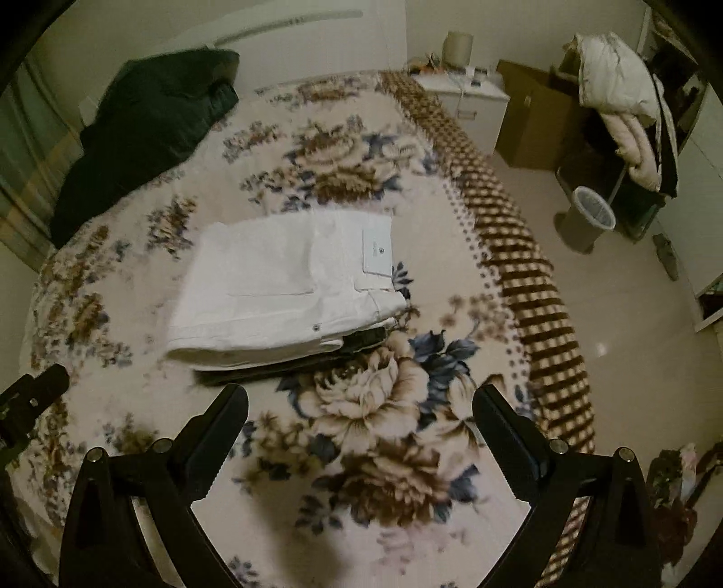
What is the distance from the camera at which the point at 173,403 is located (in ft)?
1.476

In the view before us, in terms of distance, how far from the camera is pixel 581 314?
98.4 centimetres

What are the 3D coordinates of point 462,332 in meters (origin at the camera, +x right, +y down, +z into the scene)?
(0.186, 0.040, 0.470)

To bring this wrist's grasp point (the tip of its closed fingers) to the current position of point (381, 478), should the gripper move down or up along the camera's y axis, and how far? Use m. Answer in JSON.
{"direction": "down", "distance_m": 0.238}

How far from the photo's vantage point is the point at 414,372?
450 millimetres

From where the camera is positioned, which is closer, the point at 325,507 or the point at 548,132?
the point at 325,507

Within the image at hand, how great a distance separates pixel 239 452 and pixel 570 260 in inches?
60.96

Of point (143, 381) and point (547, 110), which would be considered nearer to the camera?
point (143, 381)

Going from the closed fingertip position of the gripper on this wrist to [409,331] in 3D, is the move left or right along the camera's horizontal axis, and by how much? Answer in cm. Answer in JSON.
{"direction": "right", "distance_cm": 8.6}

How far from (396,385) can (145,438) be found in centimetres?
55.0

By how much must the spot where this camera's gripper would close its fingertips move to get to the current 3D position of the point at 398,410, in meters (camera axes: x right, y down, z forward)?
(0.063, 0.128, 0.300)

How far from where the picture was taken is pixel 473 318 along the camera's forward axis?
478 millimetres

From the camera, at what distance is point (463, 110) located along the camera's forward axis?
97.4 centimetres

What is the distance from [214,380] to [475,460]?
1.629 ft

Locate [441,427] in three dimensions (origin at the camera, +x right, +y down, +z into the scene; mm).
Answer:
(135, 194, 413)

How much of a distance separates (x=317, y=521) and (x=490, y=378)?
388 mm

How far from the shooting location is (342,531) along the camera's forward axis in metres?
0.352

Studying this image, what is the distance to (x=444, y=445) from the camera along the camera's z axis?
1.317ft

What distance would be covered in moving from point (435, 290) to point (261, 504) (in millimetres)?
507

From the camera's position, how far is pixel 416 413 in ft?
1.398

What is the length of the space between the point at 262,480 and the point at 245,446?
0.069 m

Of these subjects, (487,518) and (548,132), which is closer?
(487,518)

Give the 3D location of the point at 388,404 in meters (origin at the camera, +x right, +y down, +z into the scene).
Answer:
(0.048, 0.155, 0.434)

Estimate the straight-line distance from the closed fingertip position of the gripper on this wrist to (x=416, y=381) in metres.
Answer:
0.341

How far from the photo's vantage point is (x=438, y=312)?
1.599 feet
